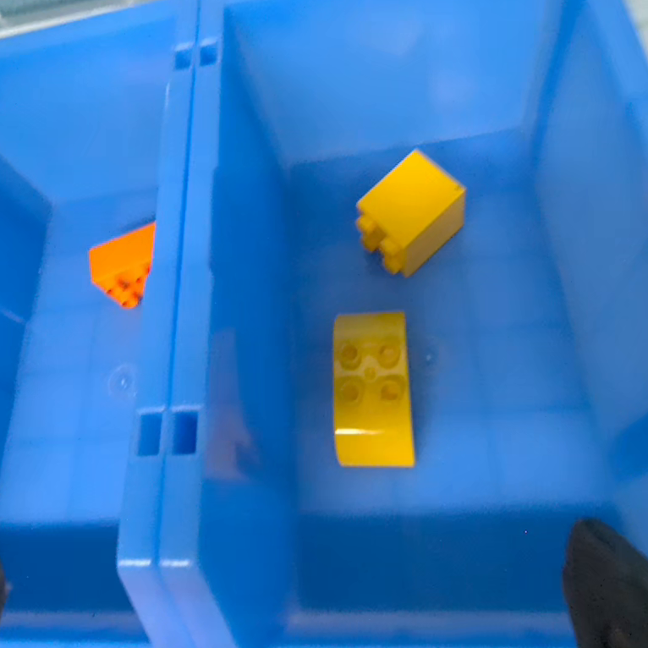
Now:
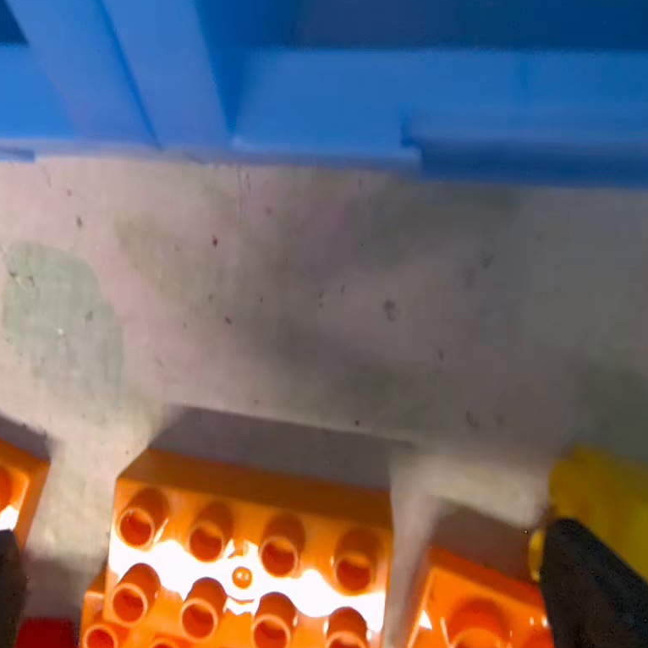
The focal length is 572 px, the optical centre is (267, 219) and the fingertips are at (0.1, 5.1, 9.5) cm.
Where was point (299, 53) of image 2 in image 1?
[291, 647]
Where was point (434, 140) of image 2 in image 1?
out of view
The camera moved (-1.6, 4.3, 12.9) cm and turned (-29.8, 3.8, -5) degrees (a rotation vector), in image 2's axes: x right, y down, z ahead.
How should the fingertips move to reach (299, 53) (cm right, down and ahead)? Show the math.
Match in image 1: (291, 647)
Lens distortion: small, but non-square pixels can throw off triangulation
Depth by eye ≈ 8.9 cm
Right of the camera ≈ 0.5 cm
Down from the camera ≈ -2.4 cm
From the fingertips = (right, down, depth) - fingertips = (0.5, -2.4, 8.9) - (0.1, 5.1, 9.5) = (0.4, -7.5, -0.6) cm
Between the fingers? no
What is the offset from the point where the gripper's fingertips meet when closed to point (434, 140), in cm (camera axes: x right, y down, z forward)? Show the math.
Match in image 1: out of view, so can't triangulate
Depth by eye ≈ 9.0 cm
Right of the camera = (x - centre x) × depth / focal length = (434 - 267) × 9.0 / 572 = 2.6 cm
Down from the camera = (y - centre y) × depth / focal length = (140 - 219) × 9.0 / 572 = -1.2 cm
From the fingertips = (right, down, depth) - fingertips = (2.6, -1.2, 9.0) - (0.1, 5.1, 9.5) = (2.5, -6.3, -0.5) cm
Between the fingers? no
